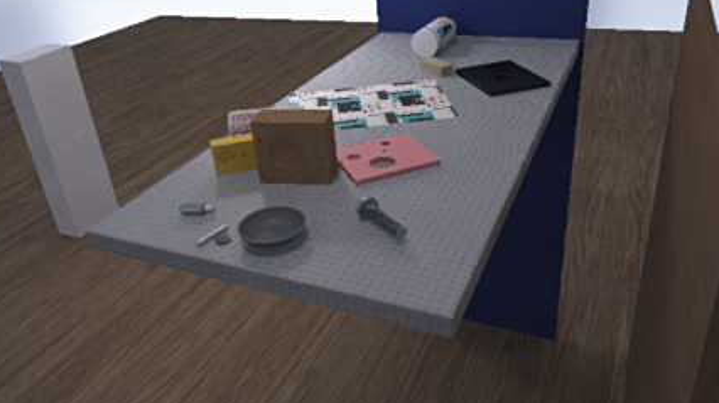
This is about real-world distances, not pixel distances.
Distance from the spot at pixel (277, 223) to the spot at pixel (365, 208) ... 11.4 centimeters
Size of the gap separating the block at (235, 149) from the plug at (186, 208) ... 10.1 centimeters
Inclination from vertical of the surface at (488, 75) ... 87°
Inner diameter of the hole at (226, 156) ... 2.5 centimeters
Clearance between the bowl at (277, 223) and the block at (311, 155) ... 9.5 centimeters
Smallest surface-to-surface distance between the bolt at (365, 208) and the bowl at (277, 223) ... 6.4 centimeters
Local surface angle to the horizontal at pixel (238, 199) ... 0°
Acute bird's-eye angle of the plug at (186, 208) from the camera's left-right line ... 8°
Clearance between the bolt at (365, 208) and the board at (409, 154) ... 7.9 centimeters
